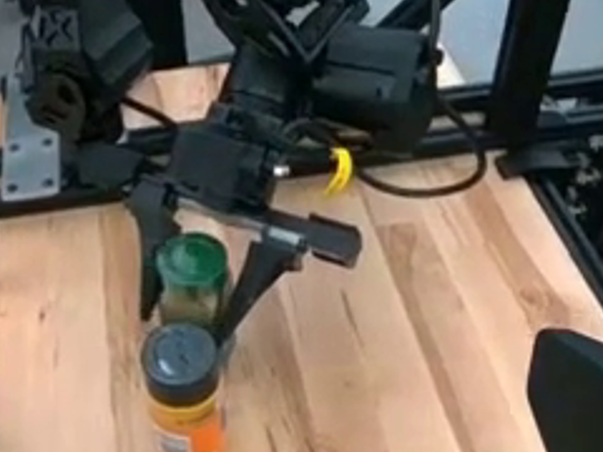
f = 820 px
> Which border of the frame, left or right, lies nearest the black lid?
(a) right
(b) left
(b)
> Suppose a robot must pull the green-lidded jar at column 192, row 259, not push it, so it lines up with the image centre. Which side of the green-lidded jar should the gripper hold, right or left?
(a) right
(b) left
(a)
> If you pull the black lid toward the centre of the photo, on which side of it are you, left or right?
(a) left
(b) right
(b)
